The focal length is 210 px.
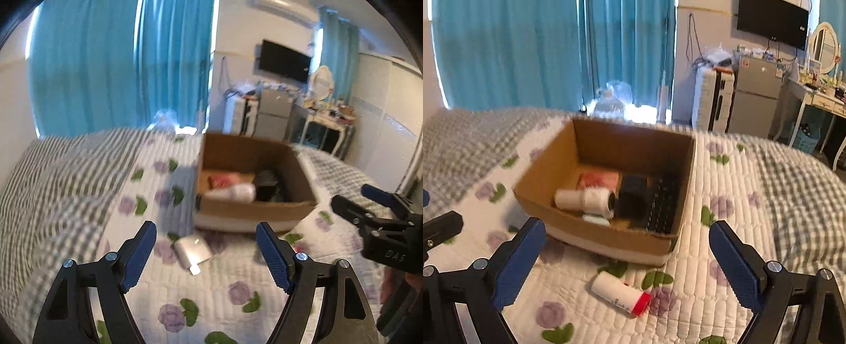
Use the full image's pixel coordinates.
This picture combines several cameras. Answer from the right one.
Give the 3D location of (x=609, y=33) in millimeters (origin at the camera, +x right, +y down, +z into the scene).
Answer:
(-241, -1371, 1783)

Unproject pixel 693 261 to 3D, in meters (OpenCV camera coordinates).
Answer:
(0.084, 0.129, 0.280)

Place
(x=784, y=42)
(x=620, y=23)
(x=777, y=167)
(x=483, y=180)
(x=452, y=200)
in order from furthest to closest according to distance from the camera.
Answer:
1. (x=620, y=23)
2. (x=784, y=42)
3. (x=777, y=167)
4. (x=483, y=180)
5. (x=452, y=200)

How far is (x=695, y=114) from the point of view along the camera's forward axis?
1735 mm

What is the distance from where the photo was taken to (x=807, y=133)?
1455 mm

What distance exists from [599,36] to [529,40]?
905 millimetres

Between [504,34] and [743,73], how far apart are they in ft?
5.545

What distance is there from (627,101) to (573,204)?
5.913ft

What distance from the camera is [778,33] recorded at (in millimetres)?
1267

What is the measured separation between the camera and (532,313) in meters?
0.228

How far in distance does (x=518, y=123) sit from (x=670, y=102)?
182.8cm

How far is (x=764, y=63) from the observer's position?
49.67 inches

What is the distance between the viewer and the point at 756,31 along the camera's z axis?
133.5 centimetres

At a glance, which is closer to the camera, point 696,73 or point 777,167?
point 777,167

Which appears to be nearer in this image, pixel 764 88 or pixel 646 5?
pixel 764 88

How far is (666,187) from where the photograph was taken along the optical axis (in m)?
0.342

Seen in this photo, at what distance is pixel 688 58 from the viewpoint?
1737 mm
